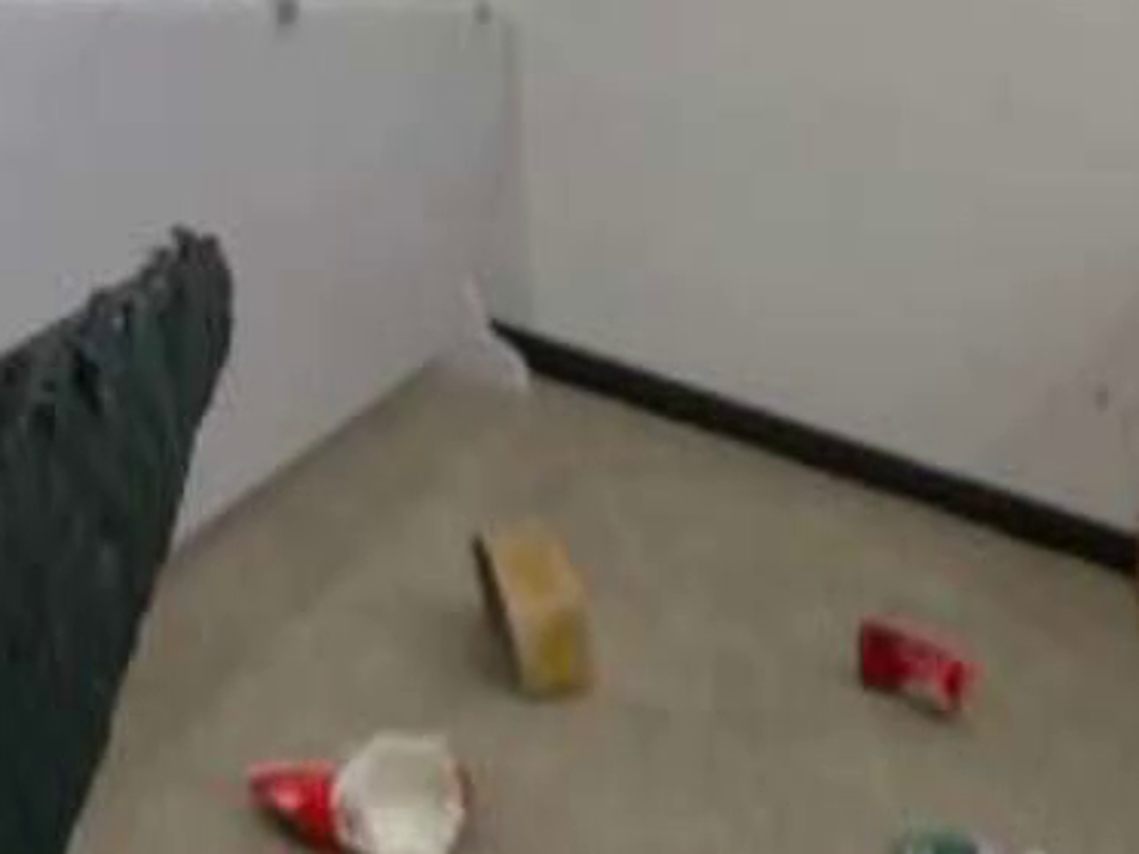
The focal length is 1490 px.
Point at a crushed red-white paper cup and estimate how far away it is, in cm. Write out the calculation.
Position in the image: (384, 809)
Opposite edges: (258, 803), (466, 803)
Apparent size = 466 − 258 = 208 px
Actual size ≈ 15.4 cm
Distance = focal length × actual size / apparent size = 1490 × 15.4 / 208 = 110.3 cm
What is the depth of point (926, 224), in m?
2.253
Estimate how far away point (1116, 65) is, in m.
2.208
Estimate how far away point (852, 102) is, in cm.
224.4
